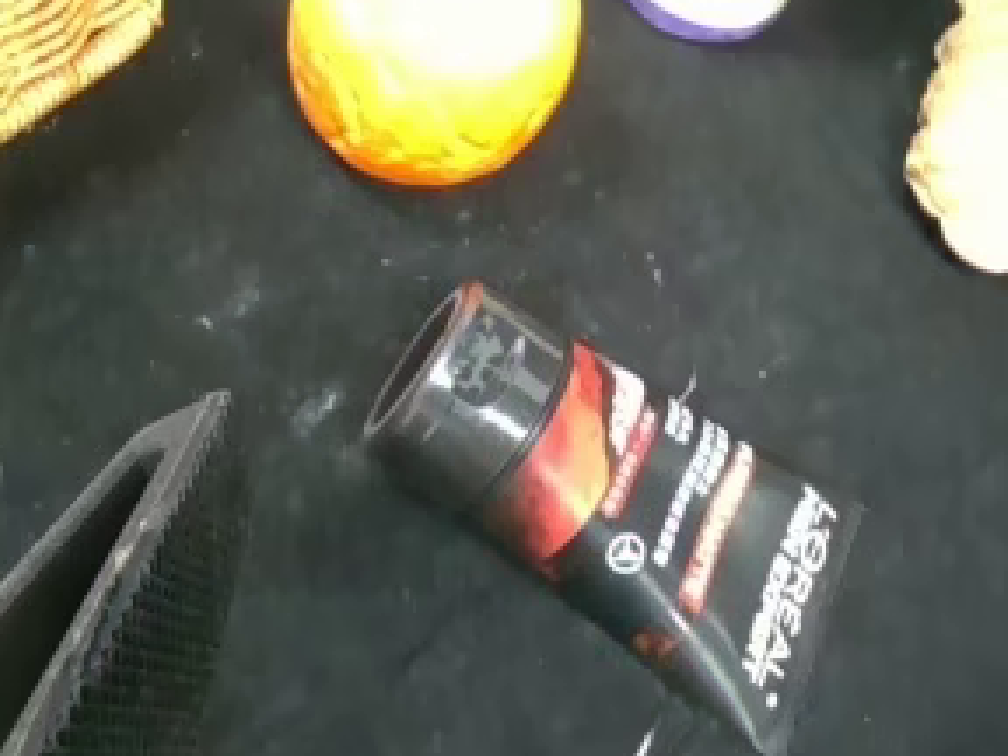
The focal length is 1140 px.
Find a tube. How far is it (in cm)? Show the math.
Location: (670, 526)
Edges: (564, 598), (694, 416)
Apparent size = sqrt((694 - 564)^2 + (598 - 416)^2) = 224 px
Real size: about 5.4 cm
Distance = focal length * real size / apparent size = 1140 * 5.4 / 224 = 27.5 cm
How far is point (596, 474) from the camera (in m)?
0.255
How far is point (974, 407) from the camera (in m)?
0.340
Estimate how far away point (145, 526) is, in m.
0.091
